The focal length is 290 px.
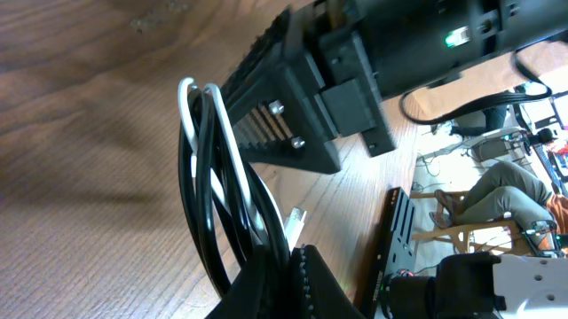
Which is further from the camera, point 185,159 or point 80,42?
point 80,42

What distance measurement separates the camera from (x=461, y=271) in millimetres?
320

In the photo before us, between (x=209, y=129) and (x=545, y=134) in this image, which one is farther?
(x=545, y=134)

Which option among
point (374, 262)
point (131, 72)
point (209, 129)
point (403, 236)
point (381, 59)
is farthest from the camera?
point (403, 236)

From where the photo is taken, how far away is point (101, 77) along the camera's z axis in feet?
0.84

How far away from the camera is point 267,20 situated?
43.9 centimetres

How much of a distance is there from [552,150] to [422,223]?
976 millimetres

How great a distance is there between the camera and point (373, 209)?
0.48m

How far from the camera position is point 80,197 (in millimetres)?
219

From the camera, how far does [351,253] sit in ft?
1.36

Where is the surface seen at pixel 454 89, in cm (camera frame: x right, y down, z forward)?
(42.8, -17.7, 72.6)

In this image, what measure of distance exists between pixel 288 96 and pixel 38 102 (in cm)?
21.5

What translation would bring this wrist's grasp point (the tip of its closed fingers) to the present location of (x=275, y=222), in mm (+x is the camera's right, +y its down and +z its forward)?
(-2, -13, -3)

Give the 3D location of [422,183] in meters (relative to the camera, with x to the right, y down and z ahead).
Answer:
(1.245, 0.220, 2.617)

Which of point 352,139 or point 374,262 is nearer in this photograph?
point 374,262

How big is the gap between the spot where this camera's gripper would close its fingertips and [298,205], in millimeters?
279

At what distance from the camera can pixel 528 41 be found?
123 mm

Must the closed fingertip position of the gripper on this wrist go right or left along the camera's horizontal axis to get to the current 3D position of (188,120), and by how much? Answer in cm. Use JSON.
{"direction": "left", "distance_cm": 3.4}

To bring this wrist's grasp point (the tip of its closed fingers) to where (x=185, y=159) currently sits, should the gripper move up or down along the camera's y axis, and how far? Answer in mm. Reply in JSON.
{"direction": "up", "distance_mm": 34}

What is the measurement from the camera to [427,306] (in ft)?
1.13

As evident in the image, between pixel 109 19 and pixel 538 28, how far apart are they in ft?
1.07

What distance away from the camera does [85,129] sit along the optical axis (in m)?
0.23

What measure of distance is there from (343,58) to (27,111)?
23.8 cm

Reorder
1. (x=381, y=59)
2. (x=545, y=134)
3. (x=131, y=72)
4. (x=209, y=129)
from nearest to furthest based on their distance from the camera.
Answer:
(x=209, y=129) → (x=381, y=59) → (x=131, y=72) → (x=545, y=134)

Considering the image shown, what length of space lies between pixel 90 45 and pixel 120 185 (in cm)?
13.1

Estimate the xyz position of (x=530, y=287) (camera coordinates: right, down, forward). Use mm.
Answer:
(229, 120, 268)

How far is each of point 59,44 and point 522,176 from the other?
2.15 meters
